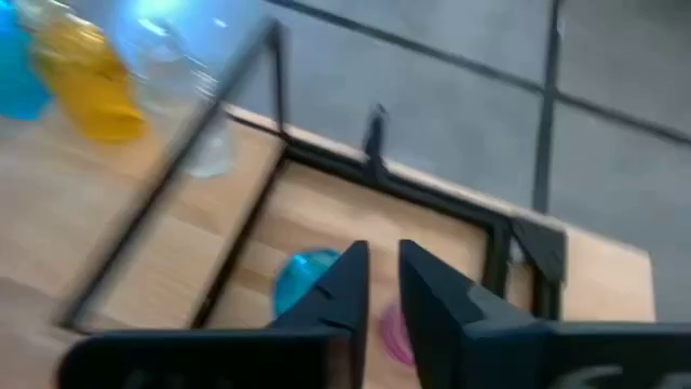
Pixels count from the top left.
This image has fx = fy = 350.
Prompt: Which is farther away in this picture, the point at 559,103 or the point at 8,264?
Response: Depth comparison of the point at 559,103 and the point at 8,264: the farther is the point at 559,103.

Prompt: Along the viewing direction, how far away is the point at 590,287 (millimetres)?
Response: From where the picture was taken, the point at 590,287 is about 355 millimetres away.

Prompt: The point at 310,63 and the point at 460,201: which is further from the camera?
Response: Of the point at 310,63 and the point at 460,201, the more remote from the camera is the point at 310,63.

Prompt: Estimate the distance from the camera to the point at 490,133. [millimetres]
Response: The camera is separated from the point at 490,133 by 1540 millimetres.

Prompt: Compute the depth of the point at 324,308 in camera coordinates. [millimetres]
Response: The distance from the camera to the point at 324,308 is 63 millimetres.

